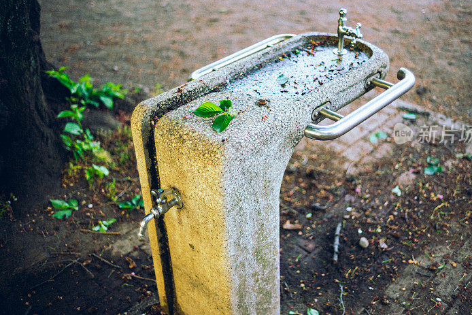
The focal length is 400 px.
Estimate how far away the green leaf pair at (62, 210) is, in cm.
293.2
